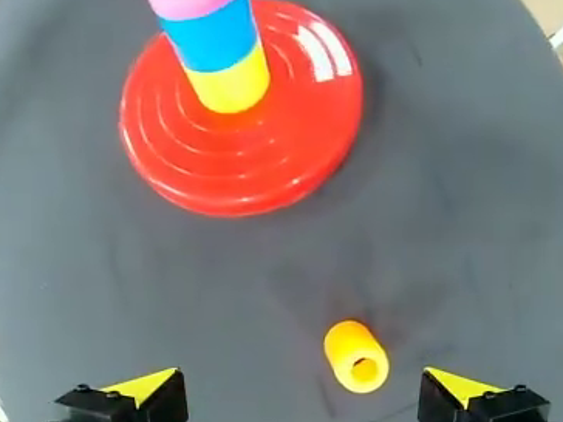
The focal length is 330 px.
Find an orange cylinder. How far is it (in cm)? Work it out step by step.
Position in the image: (358, 357)
Edges: (331, 369), (379, 345)
Size in pixels = sqrt((379 - 331)**2 + (369 - 345)**2) = 54 px
True size ~ 2.8 cm
Distance from the camera = focal length * true size / size in pixels = 330 * 2.8 / 54 = 17.1 cm
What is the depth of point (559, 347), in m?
0.216
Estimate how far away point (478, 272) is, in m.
0.213
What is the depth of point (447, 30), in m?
0.212
